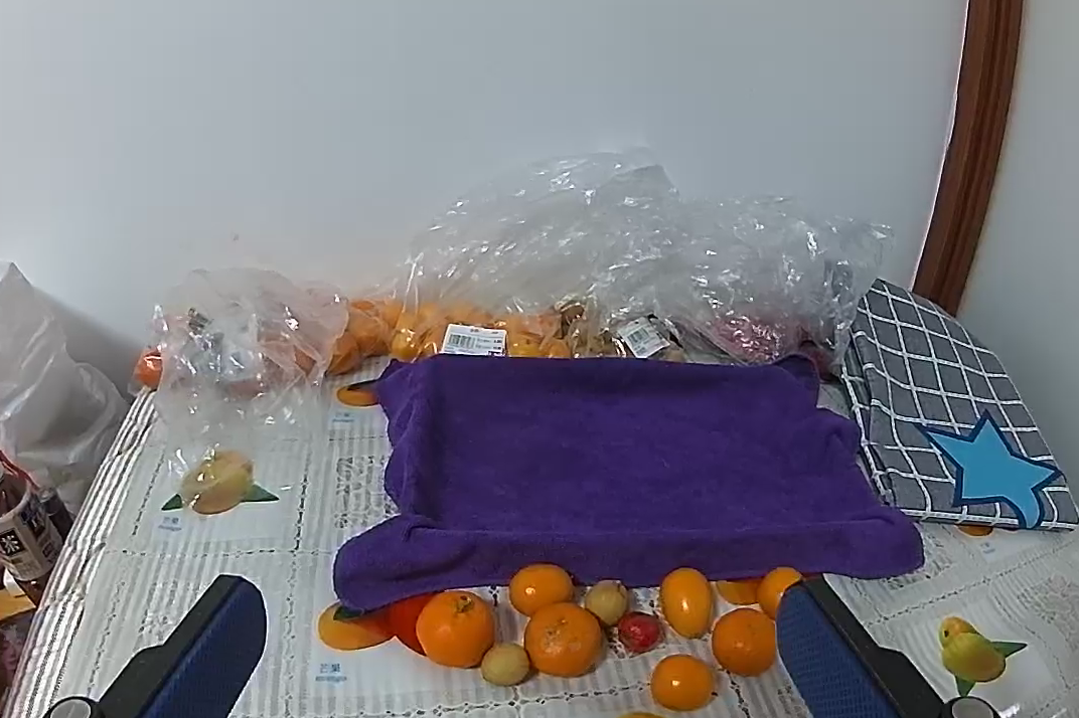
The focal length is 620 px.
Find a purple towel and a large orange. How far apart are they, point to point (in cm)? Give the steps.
Purple towel: at (631, 472), depth ≈ 46.0 cm
Large orange: at (564, 640), depth ≈ 30.6 cm
Difference across the image ≈ 9.3 cm
Depth difference = 46.0 - 30.6 = 15.4 cm
Straight-line distance = sqrt(difference across the image^2 + depth difference^2) = sqrt(9.3^2 + 15.4^2) = 18.0 cm
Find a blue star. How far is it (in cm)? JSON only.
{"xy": [988, 468], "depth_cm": 45.1}
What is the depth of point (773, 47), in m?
0.557
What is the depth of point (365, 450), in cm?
46.7
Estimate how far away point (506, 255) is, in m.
0.595
